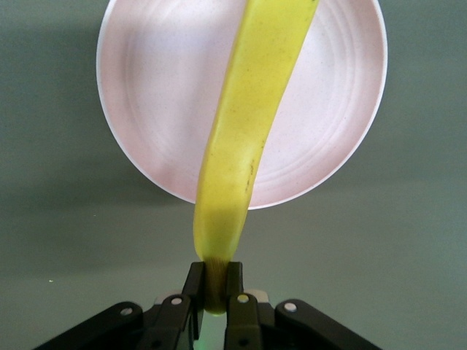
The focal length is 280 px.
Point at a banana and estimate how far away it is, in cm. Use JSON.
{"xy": [249, 124], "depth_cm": 14.4}
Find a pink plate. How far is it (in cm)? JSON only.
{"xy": [146, 110], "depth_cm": 21.3}
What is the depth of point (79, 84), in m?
0.209
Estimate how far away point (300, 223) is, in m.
0.294
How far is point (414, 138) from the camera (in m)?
0.248
